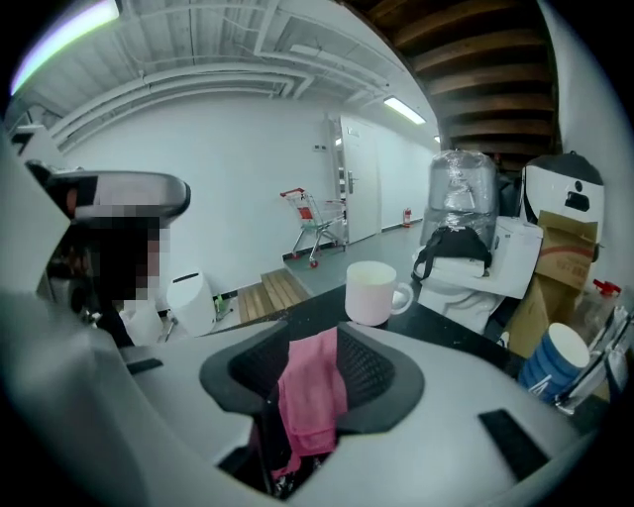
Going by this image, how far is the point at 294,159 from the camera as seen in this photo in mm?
1731

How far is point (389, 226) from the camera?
292.0 cm

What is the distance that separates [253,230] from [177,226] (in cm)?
86.4

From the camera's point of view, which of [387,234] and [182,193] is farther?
[387,234]

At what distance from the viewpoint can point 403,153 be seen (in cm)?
268.1

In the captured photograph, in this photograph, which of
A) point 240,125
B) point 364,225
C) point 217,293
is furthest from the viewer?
point 364,225

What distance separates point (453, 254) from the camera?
1.969 feet

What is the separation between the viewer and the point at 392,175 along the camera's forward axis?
103.80 inches

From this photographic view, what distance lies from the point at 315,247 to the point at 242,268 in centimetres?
95.4

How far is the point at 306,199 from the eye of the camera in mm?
1506

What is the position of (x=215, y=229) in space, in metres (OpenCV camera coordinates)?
(-1.125, -0.229, 1.496)

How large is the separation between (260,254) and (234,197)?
0.753m

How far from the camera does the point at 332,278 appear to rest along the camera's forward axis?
150.4 cm

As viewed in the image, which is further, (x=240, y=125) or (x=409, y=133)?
(x=409, y=133)

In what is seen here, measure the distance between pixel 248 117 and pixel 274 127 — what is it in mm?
345

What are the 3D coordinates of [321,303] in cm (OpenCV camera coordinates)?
(1.3, 11.8, 31.5)

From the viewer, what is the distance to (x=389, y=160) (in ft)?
8.243
